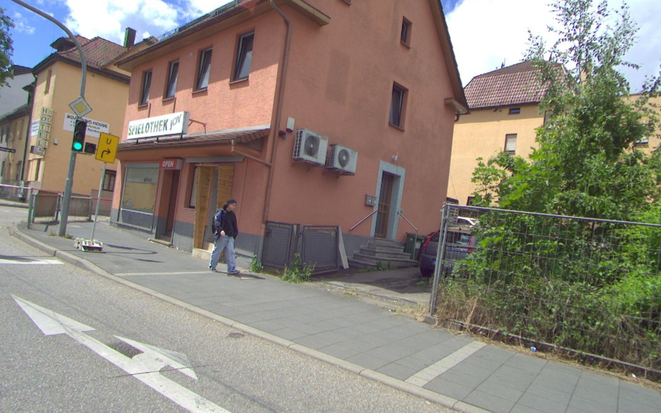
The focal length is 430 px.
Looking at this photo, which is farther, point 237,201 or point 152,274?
point 237,201

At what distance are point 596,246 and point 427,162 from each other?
812 centimetres

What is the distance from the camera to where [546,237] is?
6924 millimetres

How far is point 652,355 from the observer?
5.47 m

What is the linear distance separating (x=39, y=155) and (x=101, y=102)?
491 cm

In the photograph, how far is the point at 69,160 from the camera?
86.3ft

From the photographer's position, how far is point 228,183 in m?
11.4

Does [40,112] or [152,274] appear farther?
[40,112]

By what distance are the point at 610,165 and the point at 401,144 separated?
7360mm

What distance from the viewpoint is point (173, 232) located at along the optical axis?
44.4 ft

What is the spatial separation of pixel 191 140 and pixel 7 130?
3194 centimetres

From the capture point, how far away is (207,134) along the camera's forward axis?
41.7ft

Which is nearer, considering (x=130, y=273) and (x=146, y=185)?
(x=130, y=273)

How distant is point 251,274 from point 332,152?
3.86 meters

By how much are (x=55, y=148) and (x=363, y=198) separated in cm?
2152

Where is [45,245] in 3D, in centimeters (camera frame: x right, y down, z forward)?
(-656, 87, 1000)

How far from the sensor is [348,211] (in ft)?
42.2

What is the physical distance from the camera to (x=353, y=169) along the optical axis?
39.5 ft

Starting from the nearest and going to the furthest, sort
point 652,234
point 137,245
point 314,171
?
point 652,234 → point 314,171 → point 137,245

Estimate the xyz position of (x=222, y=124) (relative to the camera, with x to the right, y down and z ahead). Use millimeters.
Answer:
(-3057, -2231, 12381)

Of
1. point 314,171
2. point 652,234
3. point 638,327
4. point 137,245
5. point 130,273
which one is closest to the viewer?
point 638,327

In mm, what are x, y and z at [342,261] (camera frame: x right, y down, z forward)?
(353, 1579, 12705)

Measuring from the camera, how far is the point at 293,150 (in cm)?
1116
